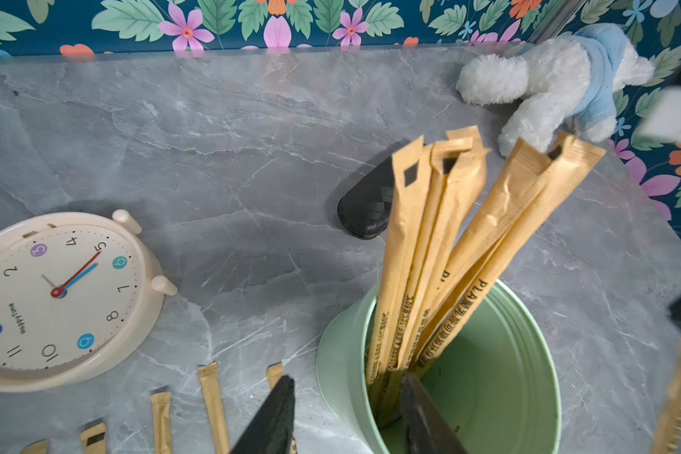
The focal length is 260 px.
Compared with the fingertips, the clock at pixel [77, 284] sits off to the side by 0.22 metres to the left.
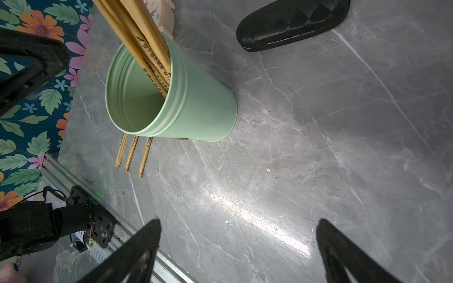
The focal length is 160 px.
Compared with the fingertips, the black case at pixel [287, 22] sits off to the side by 0.08 metres to the right.
